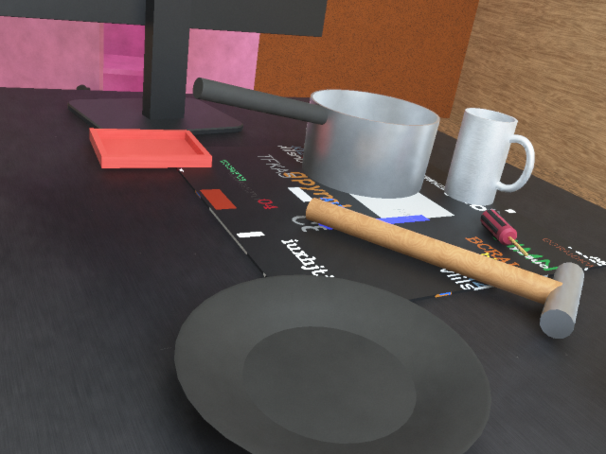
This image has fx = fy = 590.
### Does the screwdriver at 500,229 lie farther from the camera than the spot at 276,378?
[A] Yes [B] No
[A] Yes

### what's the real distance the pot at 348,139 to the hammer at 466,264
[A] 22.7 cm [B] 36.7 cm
[A] 22.7 cm

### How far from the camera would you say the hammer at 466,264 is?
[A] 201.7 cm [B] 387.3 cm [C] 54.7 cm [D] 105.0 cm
[C] 54.7 cm

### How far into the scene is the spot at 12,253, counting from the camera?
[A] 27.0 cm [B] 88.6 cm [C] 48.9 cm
[C] 48.9 cm

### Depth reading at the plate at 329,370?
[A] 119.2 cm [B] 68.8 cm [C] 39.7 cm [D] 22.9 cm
[C] 39.7 cm

